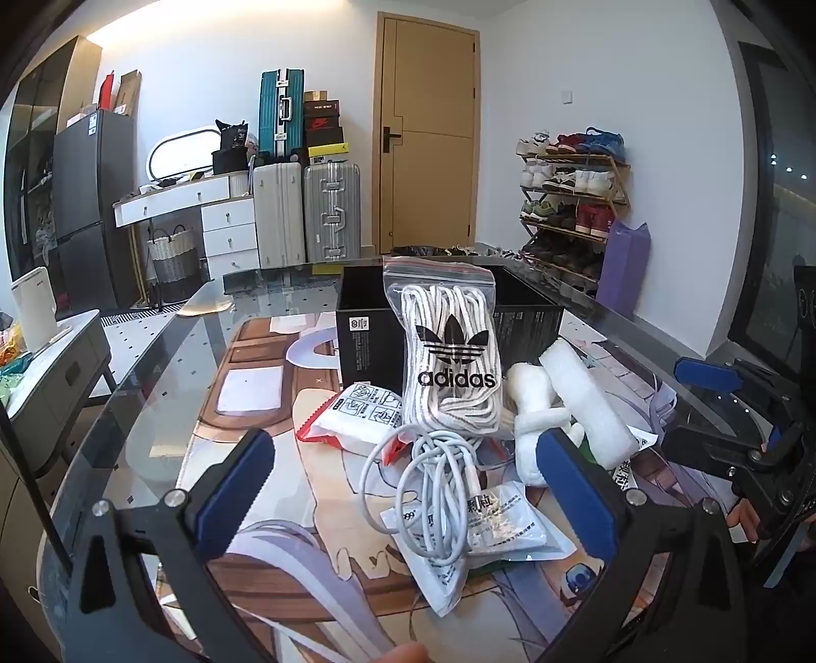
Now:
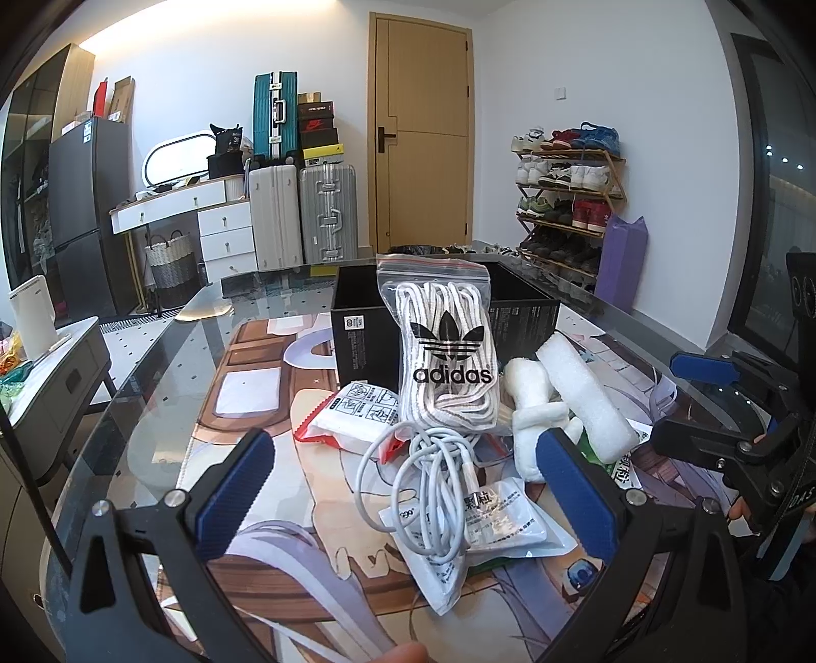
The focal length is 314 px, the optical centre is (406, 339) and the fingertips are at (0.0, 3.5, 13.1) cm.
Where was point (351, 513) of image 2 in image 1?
[352, 514]
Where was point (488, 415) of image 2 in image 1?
[491, 419]
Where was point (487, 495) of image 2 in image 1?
[488, 499]
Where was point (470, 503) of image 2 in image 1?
[471, 506]
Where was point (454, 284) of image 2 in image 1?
[459, 288]
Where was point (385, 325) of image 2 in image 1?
[390, 326]
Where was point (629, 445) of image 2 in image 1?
[629, 451]
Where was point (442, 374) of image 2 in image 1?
[446, 377]
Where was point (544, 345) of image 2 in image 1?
[547, 351]
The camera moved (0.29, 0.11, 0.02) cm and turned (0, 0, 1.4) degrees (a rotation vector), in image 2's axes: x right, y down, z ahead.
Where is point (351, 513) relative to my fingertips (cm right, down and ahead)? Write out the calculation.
In image 1: (352, 514)
Lens distortion: too large to triangulate
Depth ≈ 14.9 cm
Right of the camera ≈ -3.0 cm
Down from the camera ≈ 9.4 cm
From the fingertips = (right, down, depth) - fingertips = (-3.0, 9.4, 14.9) - (0.0, 3.5, 13.1) = (-3.0, 5.9, 1.8) cm
Between the fingers? no
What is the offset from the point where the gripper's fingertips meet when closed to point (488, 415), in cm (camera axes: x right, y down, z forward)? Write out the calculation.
In image 1: (491, 419)
Lens distortion: small
Without the rotation = (491, 419) rotated by (0, 0, -1.4) degrees = (493, 417)
Parallax in x = 493 - 488 = 5 px, too small to triangulate
Depth ≈ 17.0 cm
Right of the camera ≈ 4.6 cm
Down from the camera ≈ 4.4 cm
From the fingertips = (right, down, depth) - fingertips = (4.6, 4.4, 17.0) - (0.0, 3.5, 13.1) = (4.6, 0.9, 3.9) cm
Between the fingers? no
